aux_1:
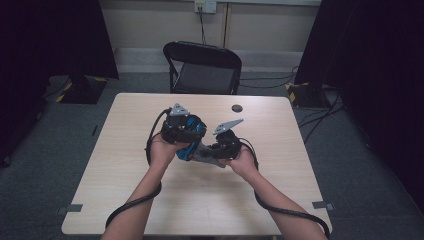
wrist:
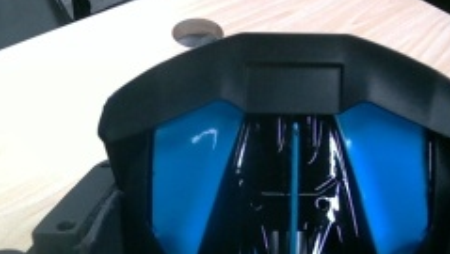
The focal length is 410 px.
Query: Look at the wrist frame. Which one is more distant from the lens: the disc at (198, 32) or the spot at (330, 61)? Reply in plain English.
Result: It would be the disc at (198, 32).
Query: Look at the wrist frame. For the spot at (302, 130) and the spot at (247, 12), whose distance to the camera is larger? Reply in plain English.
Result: I think the spot at (247, 12).
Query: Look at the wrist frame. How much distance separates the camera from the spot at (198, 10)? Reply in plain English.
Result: 17.0 inches.
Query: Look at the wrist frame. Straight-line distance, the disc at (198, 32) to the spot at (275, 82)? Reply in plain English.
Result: Around 13.6 inches.
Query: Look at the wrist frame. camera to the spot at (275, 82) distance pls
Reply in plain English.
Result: Roughly 2.9 inches.
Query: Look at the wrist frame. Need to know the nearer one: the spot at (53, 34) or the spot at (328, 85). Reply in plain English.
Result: The spot at (328, 85).
